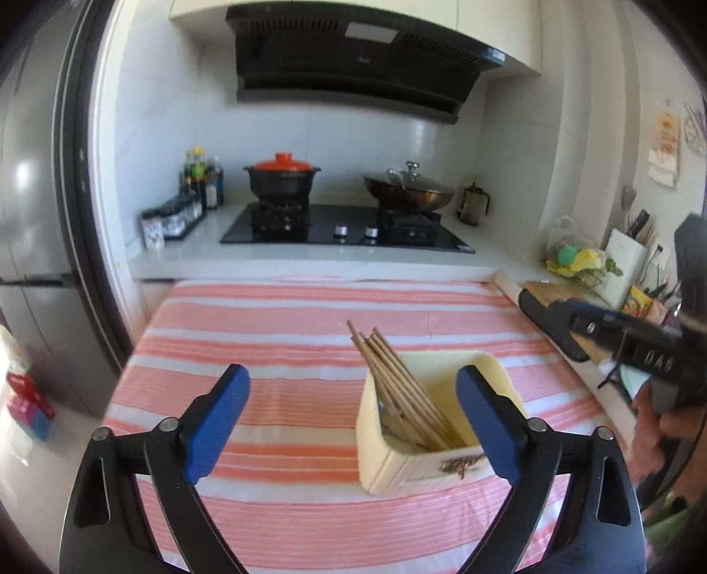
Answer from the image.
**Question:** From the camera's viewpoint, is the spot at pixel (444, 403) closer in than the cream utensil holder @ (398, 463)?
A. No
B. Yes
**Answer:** A

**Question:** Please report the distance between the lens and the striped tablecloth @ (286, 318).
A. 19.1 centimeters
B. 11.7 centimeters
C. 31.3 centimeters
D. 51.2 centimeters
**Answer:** D

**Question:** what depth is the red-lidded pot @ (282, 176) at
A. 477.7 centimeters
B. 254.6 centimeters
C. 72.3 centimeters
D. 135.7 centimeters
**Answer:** C

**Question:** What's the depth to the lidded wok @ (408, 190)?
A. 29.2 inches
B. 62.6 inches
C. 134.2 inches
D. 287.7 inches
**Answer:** A

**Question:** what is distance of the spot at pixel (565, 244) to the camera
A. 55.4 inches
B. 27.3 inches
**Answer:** B

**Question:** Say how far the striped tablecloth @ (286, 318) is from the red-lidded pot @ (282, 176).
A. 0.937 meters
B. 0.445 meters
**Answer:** B

